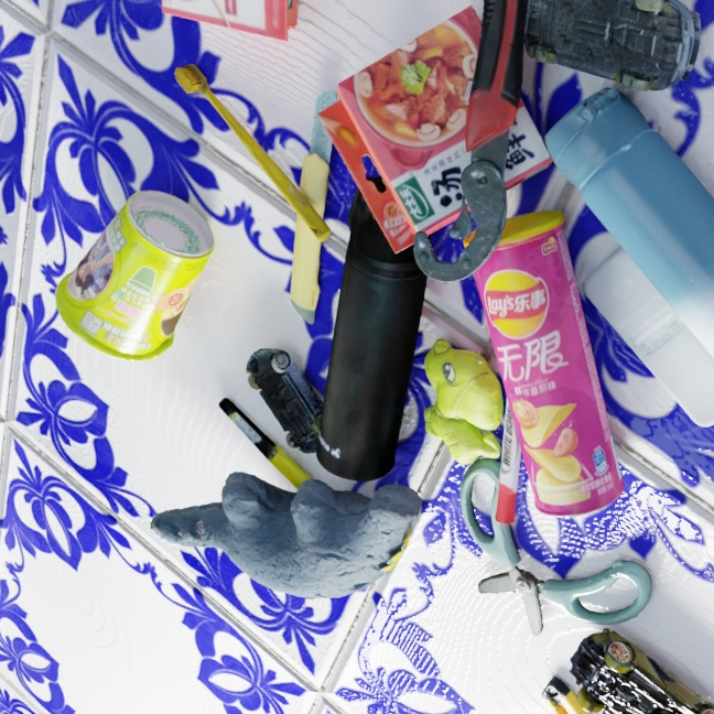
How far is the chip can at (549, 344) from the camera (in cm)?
72.3
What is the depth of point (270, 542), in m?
0.868
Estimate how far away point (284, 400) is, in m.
0.889
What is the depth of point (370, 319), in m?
0.775
